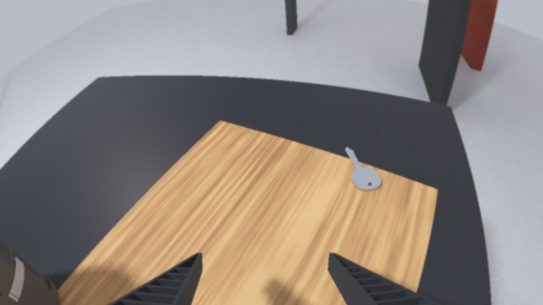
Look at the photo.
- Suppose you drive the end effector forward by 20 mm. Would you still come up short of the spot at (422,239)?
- yes
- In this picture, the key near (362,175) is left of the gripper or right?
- right
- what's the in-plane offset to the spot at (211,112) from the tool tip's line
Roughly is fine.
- left by 55 mm, up by 105 mm
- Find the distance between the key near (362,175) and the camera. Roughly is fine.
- 245 mm
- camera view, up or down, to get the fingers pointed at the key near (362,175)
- up
